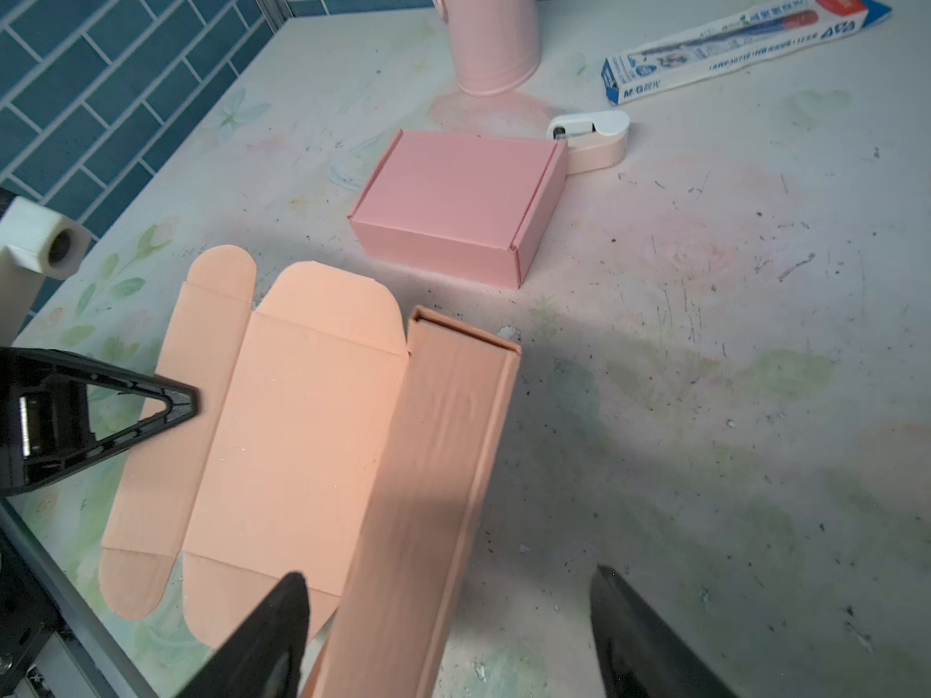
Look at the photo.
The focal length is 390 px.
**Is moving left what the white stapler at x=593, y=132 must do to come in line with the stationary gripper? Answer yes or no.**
yes

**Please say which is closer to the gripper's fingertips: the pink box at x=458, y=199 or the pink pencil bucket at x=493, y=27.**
pink box

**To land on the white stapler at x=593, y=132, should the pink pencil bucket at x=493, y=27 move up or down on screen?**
down

